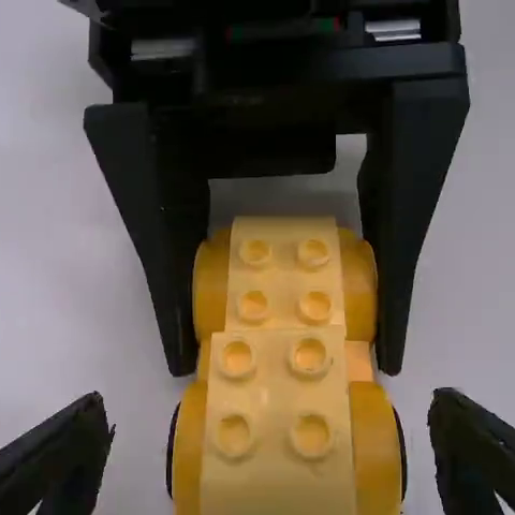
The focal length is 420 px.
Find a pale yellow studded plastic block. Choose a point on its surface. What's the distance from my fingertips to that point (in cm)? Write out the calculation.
Where the fingertips would meet: at (269, 413), depth ≈ 9.5 cm
Pale yellow studded plastic block: at (278, 458), depth ≈ 9.1 cm
Forward = object depth - fingertip depth = 9.1 - 9.5 = -0.4 cm
Right of the fingertips ≈ 0.2 cm
Down from the fingertips ≈ 0.8 cm
Straight-line distance = √(forward² + right² + down²) = √((-0.4)² + 0.2² + 0.8²) = 0.9 cm
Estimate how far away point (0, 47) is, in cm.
23.7
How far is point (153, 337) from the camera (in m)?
0.15
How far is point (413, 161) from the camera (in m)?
0.11
